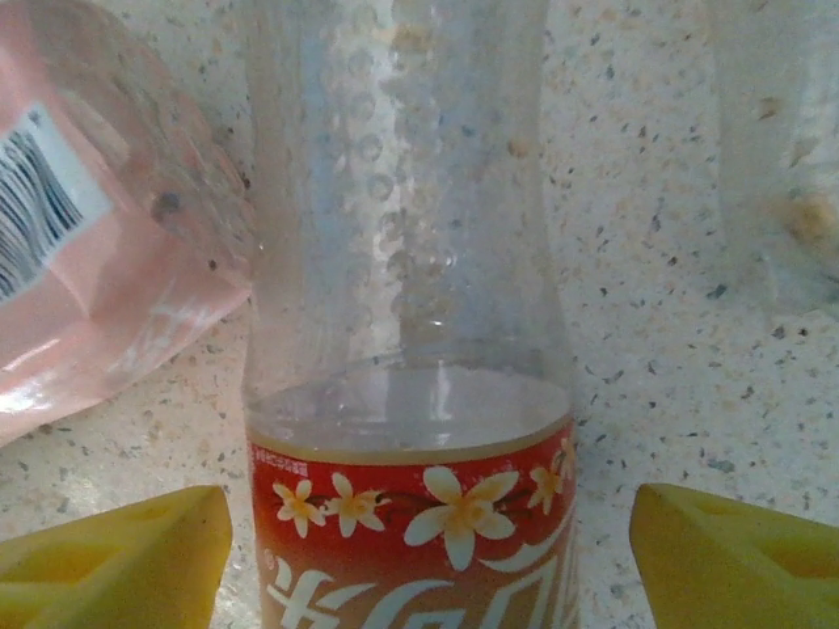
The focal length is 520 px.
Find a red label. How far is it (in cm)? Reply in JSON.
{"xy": [459, 543], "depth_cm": 7.3}
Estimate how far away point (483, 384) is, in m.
0.07
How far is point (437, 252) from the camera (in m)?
0.13
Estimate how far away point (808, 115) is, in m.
0.13
